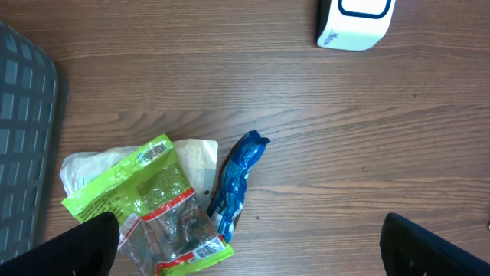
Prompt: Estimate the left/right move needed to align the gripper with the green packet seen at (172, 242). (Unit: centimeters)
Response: Left: 9.4 cm

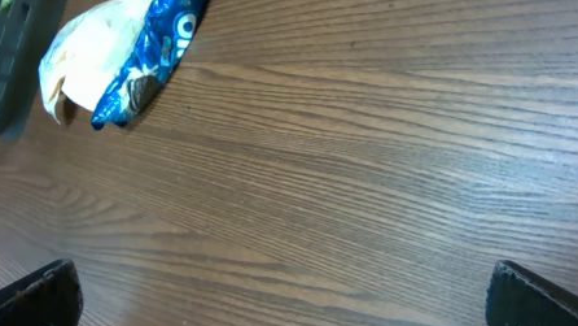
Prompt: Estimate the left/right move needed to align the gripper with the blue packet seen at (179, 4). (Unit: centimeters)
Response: Left: 10.3 cm

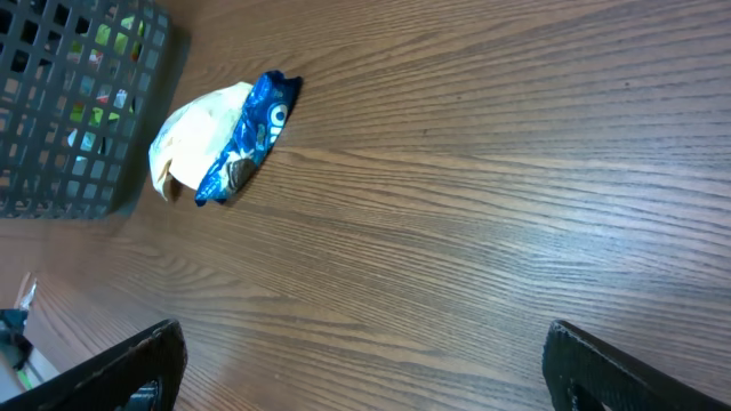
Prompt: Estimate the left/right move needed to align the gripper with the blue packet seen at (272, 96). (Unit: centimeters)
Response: Left: 10.3 cm

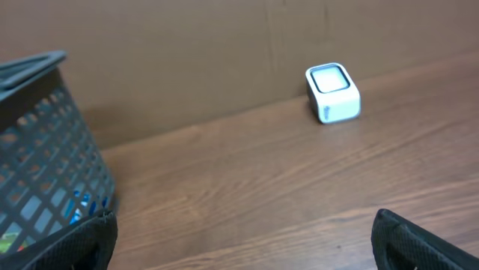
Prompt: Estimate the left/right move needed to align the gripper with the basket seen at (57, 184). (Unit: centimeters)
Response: Left: 23.0 cm

